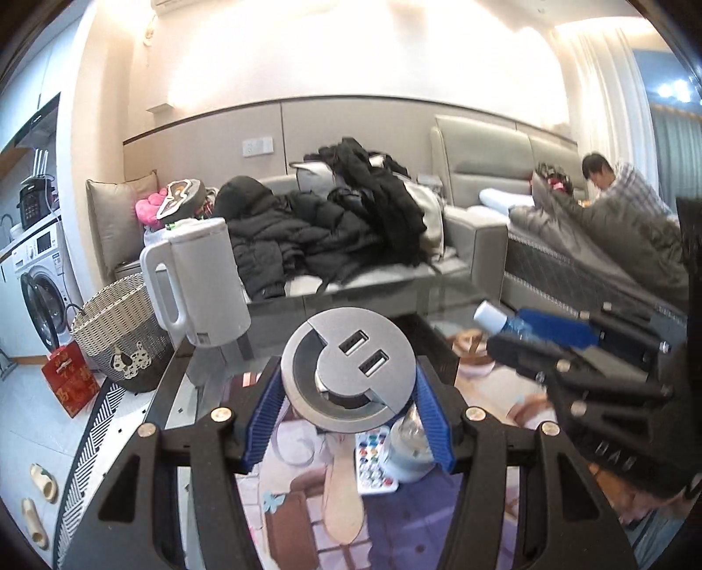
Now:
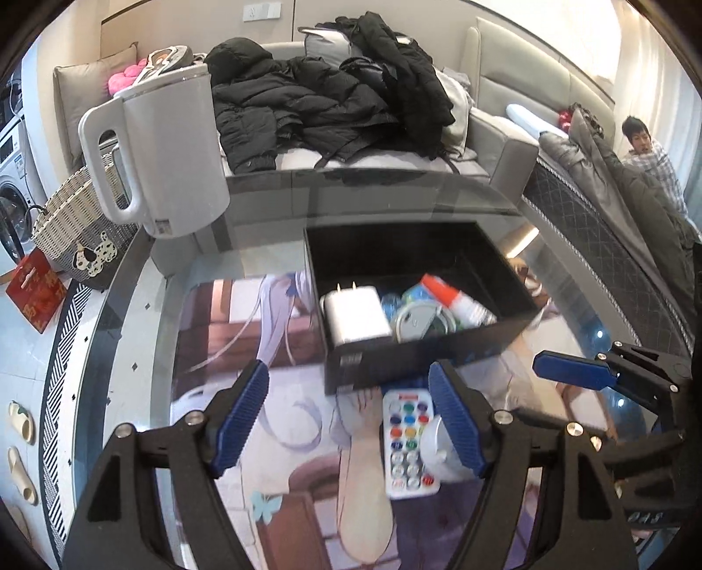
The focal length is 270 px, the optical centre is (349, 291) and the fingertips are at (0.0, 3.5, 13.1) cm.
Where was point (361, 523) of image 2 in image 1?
[340, 513]
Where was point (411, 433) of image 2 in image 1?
[374, 452]
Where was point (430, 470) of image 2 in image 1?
[389, 474]
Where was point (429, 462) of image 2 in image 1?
[389, 469]
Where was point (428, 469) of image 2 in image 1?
[387, 474]
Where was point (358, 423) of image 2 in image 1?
[339, 449]
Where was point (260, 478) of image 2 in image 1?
[271, 484]
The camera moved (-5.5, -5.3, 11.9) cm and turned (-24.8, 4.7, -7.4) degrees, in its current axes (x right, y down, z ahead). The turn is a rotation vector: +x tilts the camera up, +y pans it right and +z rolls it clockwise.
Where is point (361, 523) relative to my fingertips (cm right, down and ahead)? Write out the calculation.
Same point in image 1: (340, 513)
Lens distortion: significant, but it mostly cancels in the depth
With the camera's turn undone = (340, 513) rotated by (24.8, -4.7, 7.4) degrees = (305, 359)
Shift in y = 359 − 523 = -164 px
Pixels from centre = 359 − 291 = 68 px
Depth = (focal length × move down − pixels from centre × move ahead) ÷ shift = (270 × (-5.3) − 68 × 11.9) ÷ (-164) = (-1431 − 809.2) ÷ (-164) = -2240.2 ÷ (-164) = 13.7 cm
Right of the camera ≈ 0.9 cm
Down from the camera ≈ 16.3 cm
From the fingertips = (right, down, depth) − fingertips = (0.9, 16.3, 13.7) − (0.0, 3.5, 13.1) = (0.9, 12.8, 0.6) cm
Between the fingers? no
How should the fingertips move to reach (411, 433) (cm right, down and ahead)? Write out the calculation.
Same point in image 1: (374, 452)
Lens distortion: too large to triangulate
Depth by eye ≈ 17.2 cm
Right of the camera ≈ 4.5 cm
Down from the camera ≈ 10.3 cm
From the fingertips = (right, down, depth) − fingertips = (4.5, 10.3, 17.2) − (0.0, 3.5, 13.1) = (4.5, 6.8, 4.1) cm
Between the fingers? no
